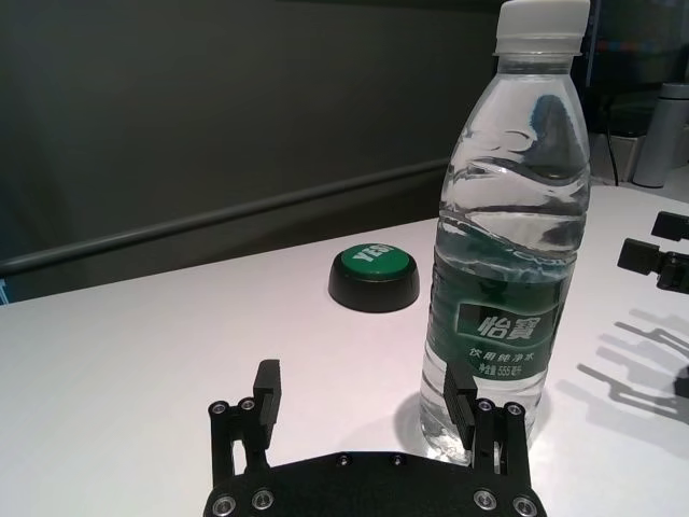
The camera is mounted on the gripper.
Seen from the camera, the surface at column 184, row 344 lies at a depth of 33.7 cm.
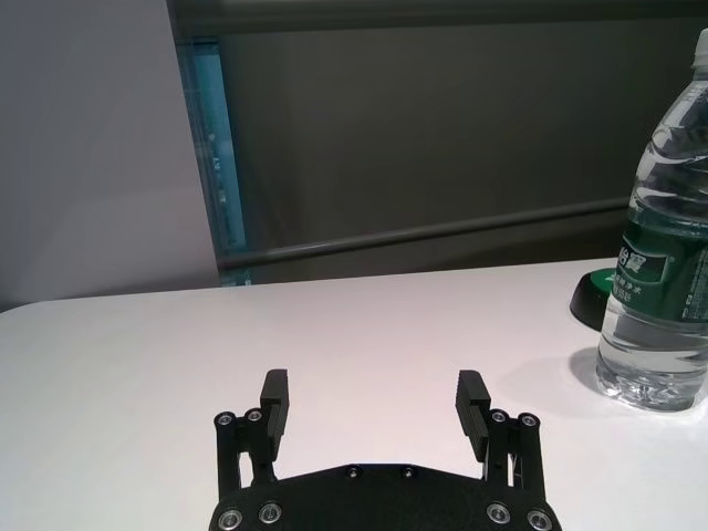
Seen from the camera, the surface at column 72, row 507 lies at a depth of 23.9 cm.
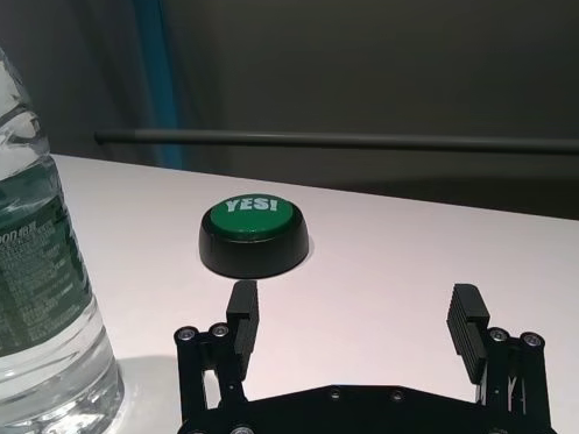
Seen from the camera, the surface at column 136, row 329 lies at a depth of 30.2 cm.
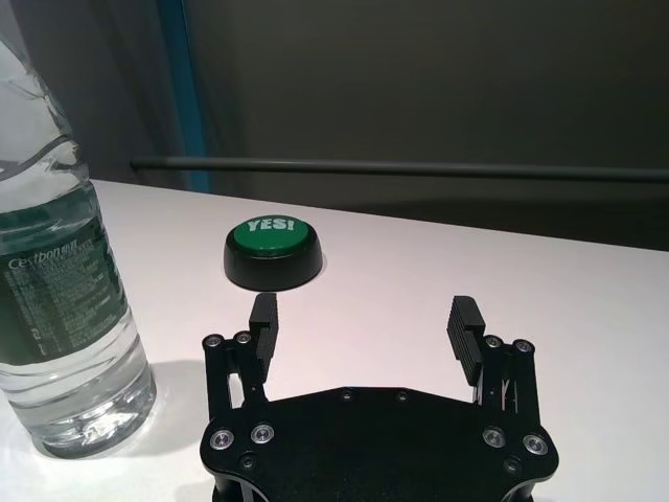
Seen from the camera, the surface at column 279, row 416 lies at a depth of 10.9 cm.
